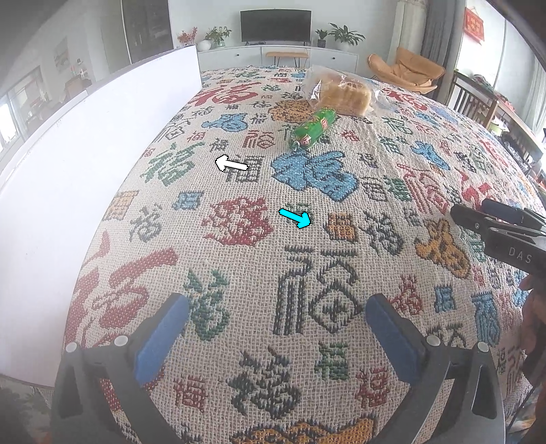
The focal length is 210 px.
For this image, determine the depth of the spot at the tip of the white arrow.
I'd estimate 176mm.
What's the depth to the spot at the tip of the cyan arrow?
It's 139mm away.
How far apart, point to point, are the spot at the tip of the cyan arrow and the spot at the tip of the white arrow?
Roughly 99mm.
